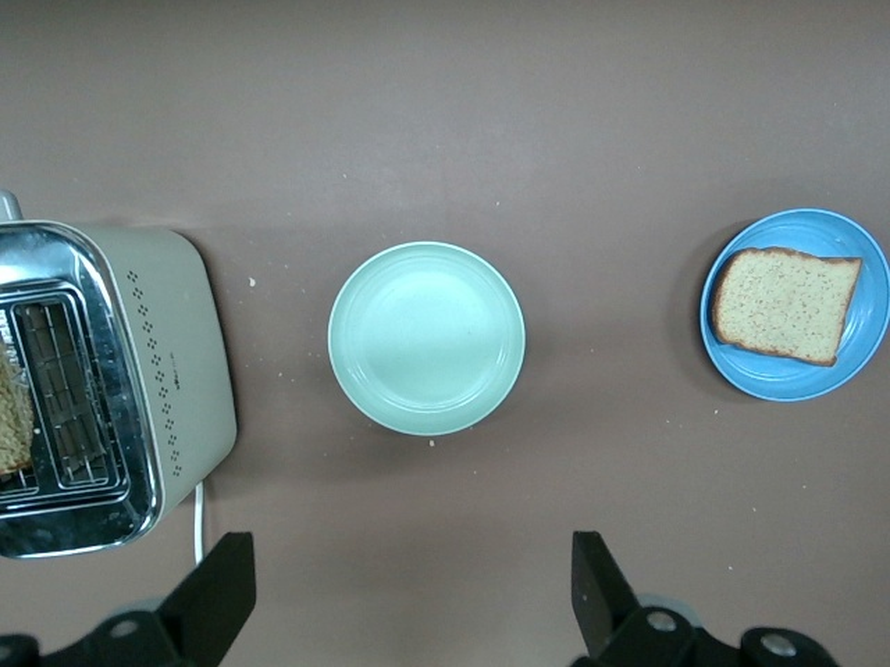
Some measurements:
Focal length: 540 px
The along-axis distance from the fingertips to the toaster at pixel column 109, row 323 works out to 22.0 centimeters.
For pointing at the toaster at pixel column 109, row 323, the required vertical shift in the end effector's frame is up.
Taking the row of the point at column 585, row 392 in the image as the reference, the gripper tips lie below it.
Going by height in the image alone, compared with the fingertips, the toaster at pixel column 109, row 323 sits higher.
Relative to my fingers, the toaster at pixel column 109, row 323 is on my left.
